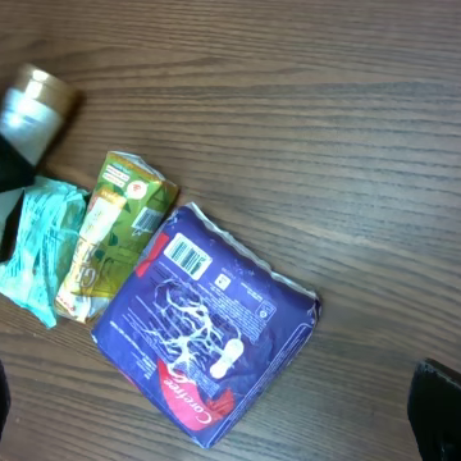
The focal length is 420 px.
Please estimate how far the pale green packet at (26, 277) lies ahead of the gripper tips along its pointing axis. No need to be exact. Tell me briefly.
0.23 m.
How far forward of the tool tip is the barcode at (182, 251), along the tool axis? No need to be exact. Tell me briefly.
Roughly 0.19 m.
From this vantage point, how far off is the purple packet at (202, 331)? No need to be exact. Tell me briefly.
The camera is 0.28 m from the purple packet at (202, 331).
left or right of the jaws: the barcode at (182, 251)
Tell me briefly.
Left!
Tell me the sideways distance I'd have to cover to line up with the pale green packet at (26, 277). No need to be exact. Tell me briefly.
Around 0.16 m left.
